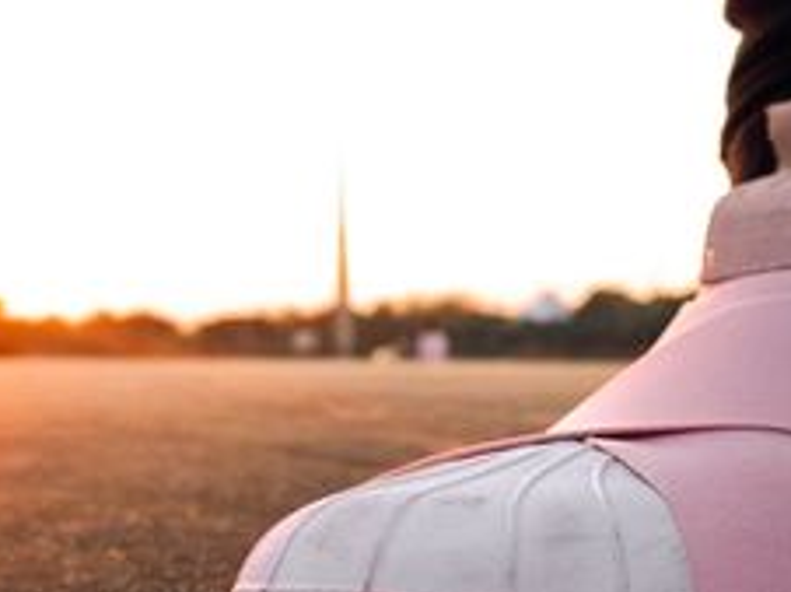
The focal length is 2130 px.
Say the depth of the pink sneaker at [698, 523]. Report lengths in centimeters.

About 40.0 cm.

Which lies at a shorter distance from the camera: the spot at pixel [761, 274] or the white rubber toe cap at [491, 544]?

The nearer one is the white rubber toe cap at [491, 544].

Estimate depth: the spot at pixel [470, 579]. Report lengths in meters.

I'd say 0.381 m.

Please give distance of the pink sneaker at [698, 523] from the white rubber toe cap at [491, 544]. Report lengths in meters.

~0.042 m

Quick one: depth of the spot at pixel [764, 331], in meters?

About 0.463 m from the camera.

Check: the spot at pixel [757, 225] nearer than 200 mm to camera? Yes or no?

no

